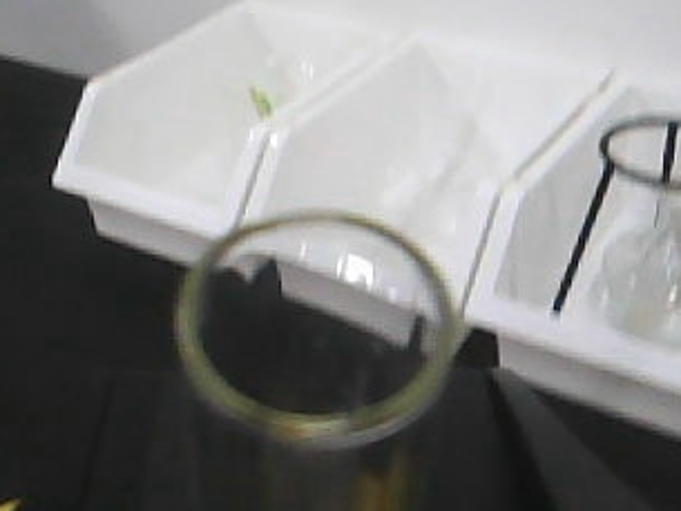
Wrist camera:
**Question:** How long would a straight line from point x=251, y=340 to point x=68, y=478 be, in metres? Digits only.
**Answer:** 0.023

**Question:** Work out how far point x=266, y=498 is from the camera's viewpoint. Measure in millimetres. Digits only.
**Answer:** 85

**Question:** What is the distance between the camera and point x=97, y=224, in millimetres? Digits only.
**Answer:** 802

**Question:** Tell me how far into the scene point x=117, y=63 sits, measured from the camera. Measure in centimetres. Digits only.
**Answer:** 101.2

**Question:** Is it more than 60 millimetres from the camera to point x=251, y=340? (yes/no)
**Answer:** Yes

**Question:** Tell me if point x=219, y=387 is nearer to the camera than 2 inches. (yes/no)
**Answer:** No

